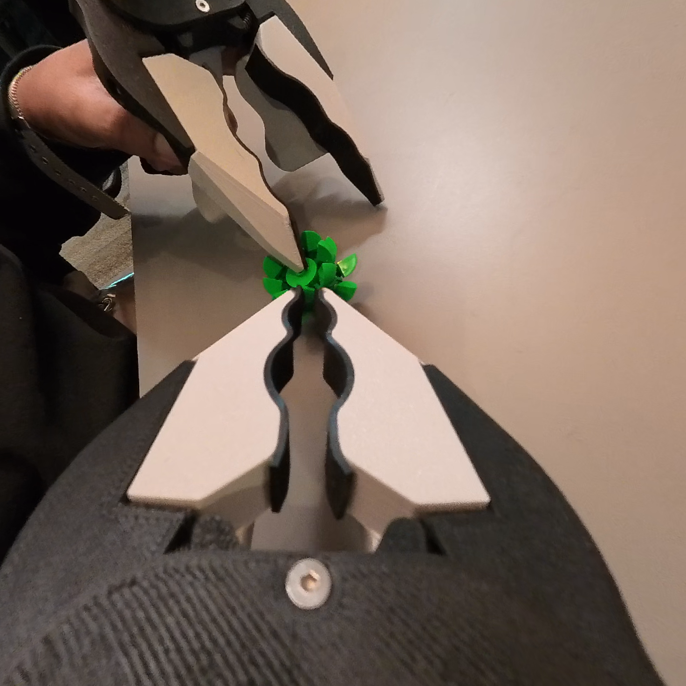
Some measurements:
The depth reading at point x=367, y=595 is 51 millimetres.
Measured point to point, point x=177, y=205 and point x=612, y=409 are 300 millimetres apart.
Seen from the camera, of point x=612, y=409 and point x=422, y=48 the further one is point x=422, y=48.
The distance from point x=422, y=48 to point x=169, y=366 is 265 millimetres.
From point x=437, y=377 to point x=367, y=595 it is 53 millimetres.
